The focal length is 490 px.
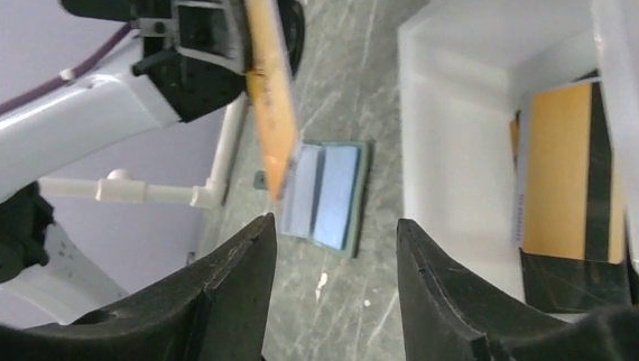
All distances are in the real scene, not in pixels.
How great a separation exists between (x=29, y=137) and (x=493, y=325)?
1.240ft

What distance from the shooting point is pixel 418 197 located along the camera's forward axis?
0.24 meters

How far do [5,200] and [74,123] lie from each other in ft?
0.32

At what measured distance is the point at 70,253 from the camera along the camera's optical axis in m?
0.49

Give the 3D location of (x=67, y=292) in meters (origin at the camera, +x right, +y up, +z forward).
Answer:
(-0.242, -0.107, 0.488)

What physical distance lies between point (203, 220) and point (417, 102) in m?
0.72

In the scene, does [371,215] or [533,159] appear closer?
[533,159]

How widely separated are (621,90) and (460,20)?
0.358ft

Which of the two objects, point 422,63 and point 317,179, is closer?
point 422,63

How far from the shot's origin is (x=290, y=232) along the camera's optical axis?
524 millimetres

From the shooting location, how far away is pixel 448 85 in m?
0.26

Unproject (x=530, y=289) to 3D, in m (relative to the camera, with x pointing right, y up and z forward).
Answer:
(0.109, -0.056, 0.244)

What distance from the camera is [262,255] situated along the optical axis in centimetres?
12.7

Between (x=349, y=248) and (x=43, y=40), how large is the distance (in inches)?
26.06

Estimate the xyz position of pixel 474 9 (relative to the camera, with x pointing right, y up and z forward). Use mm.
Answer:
(77, 84, 232)

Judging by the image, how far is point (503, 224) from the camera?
0.26 meters

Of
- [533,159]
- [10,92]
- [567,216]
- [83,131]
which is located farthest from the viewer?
[10,92]

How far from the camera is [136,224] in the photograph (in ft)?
2.99

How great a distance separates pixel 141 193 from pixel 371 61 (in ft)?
1.50

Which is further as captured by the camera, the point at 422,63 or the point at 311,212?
the point at 311,212

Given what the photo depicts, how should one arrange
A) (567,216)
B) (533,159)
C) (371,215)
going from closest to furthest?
(567,216) < (533,159) < (371,215)

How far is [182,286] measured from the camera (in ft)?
0.30

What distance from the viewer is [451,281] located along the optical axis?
3.56 inches
